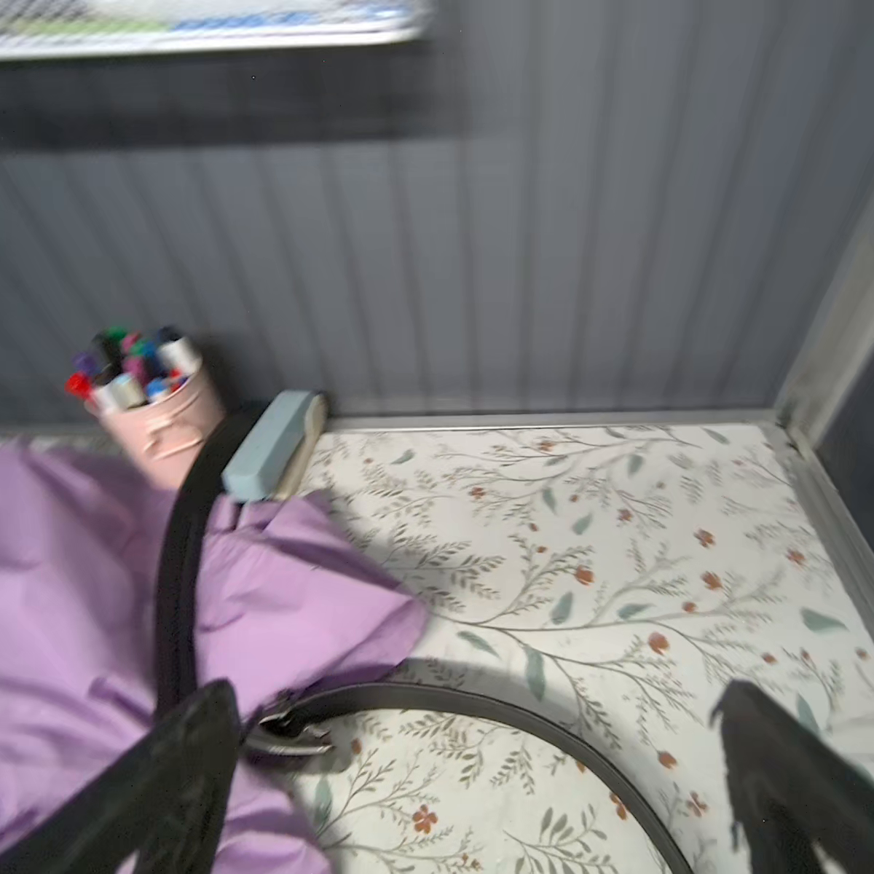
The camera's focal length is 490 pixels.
* **Hand cam up/down from the tool axis for the long black strap belt located at [285, 723]:** Down
* **the long black strap belt located at [285, 723] forward separation from fingertips along the approach axis:** 0.152m
* **the long black strap belt located at [285, 723] L-R distance from jaws:** 0.138m to the left
